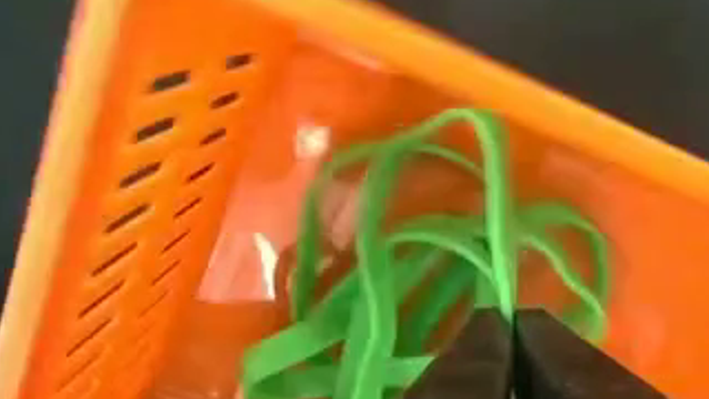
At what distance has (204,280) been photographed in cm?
16.1

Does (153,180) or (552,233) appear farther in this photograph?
(552,233)

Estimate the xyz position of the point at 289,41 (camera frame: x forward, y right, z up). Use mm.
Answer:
(138, -12, 30)

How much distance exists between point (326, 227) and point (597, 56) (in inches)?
2.55

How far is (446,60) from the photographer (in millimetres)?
86

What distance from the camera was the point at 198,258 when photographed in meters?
0.153

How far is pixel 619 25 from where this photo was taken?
135mm

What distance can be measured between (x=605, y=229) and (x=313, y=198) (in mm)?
62

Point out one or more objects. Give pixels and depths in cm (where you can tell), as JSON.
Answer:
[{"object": "orange basket", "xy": [153, 140], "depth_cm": 10.8}, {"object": "green rubber band", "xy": [499, 260]}]

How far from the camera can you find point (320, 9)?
0.087 m

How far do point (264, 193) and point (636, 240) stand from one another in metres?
0.080

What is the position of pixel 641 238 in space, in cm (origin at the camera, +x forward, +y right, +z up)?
(14.8, 6.2, -0.8)

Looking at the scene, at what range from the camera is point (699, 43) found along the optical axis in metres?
0.135

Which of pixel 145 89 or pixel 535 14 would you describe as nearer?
pixel 145 89

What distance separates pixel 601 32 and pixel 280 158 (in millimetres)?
69

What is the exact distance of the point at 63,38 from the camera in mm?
147

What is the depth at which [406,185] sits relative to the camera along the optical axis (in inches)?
5.79
